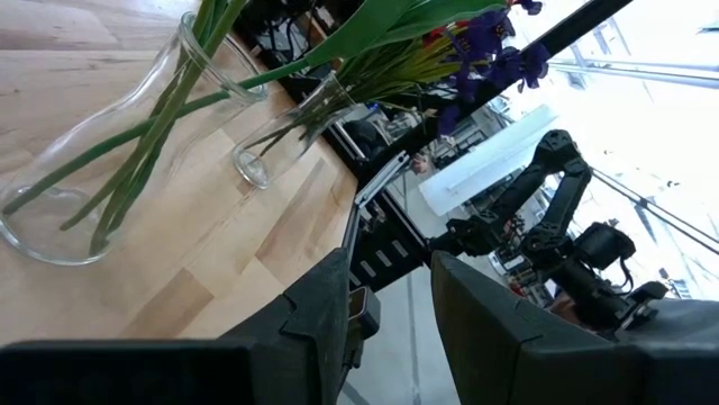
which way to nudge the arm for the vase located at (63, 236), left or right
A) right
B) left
B) left
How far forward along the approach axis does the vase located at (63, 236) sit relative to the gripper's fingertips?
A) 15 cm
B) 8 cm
B) 8 cm
